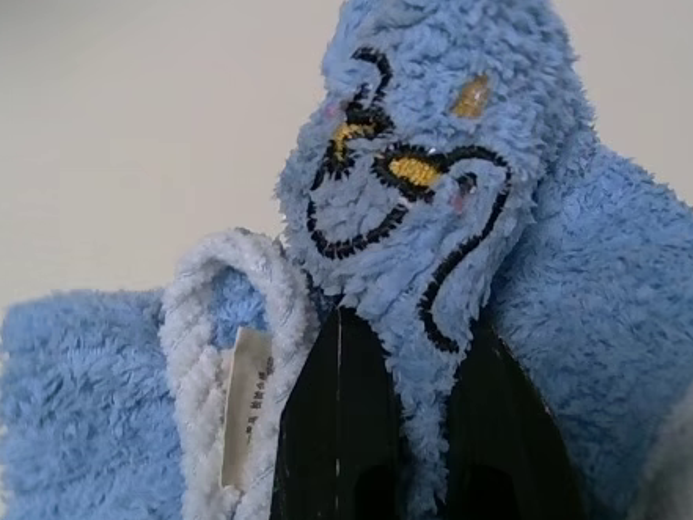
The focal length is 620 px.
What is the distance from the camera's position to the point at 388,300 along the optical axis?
10.2 centimetres

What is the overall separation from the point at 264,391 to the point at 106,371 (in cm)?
3.2

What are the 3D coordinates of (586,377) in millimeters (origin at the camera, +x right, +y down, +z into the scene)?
(42, 21, 107)

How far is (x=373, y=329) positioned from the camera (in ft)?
0.34

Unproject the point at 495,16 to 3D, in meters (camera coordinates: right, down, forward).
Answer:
(0.024, -0.039, 0.100)

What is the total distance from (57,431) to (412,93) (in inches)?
3.46

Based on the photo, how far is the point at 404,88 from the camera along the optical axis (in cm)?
10.1

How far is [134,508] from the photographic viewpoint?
108mm

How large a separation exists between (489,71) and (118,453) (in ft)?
0.31

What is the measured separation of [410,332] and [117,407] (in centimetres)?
5.6

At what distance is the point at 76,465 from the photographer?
0.370 ft

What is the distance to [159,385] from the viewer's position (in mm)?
113

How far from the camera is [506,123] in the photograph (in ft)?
0.34

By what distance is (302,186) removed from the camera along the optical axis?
103mm

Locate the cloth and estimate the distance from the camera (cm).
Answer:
[440,249], 10.1 cm
